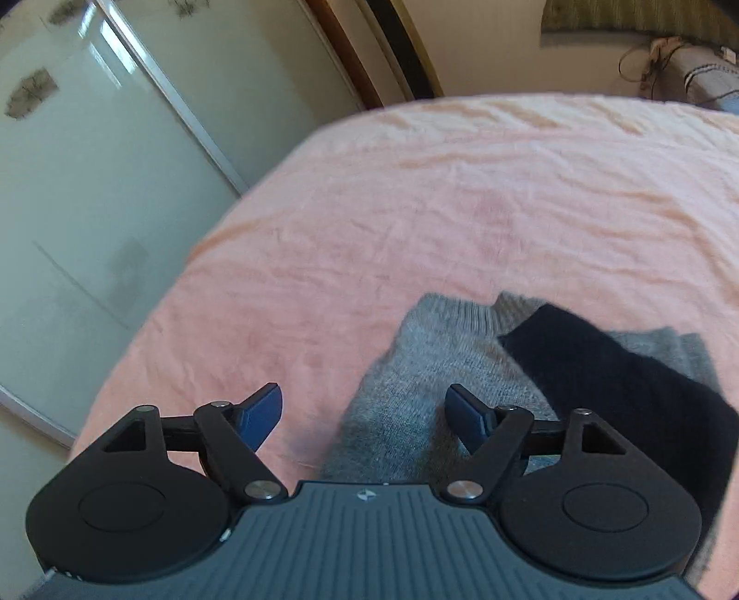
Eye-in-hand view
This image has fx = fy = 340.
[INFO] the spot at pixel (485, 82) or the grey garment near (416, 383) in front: the grey garment near (416, 383)
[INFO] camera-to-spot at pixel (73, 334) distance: 516 mm
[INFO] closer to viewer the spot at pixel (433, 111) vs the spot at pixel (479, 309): the spot at pixel (479, 309)
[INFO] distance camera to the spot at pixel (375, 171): 409 mm
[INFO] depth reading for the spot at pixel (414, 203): 332 mm
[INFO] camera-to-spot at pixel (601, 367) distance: 137 mm
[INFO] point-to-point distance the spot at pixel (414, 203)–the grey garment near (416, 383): 217 mm
